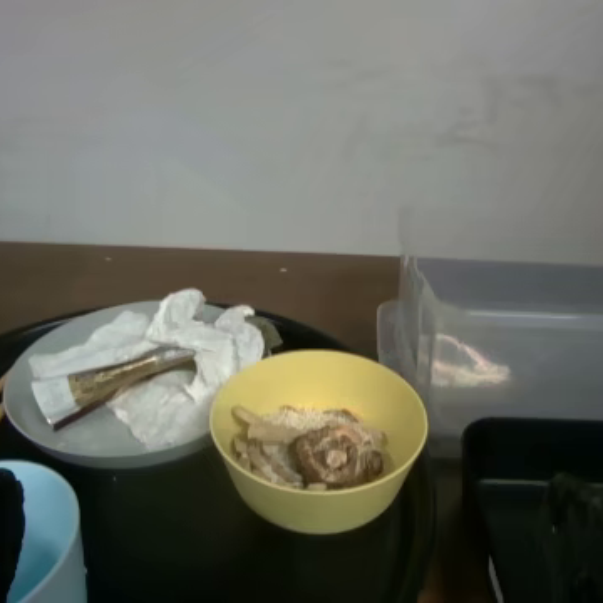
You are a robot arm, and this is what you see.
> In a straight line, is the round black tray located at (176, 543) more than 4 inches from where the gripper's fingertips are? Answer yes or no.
yes
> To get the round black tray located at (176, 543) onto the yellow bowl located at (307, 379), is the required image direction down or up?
up
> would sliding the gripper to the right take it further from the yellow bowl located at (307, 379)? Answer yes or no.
no
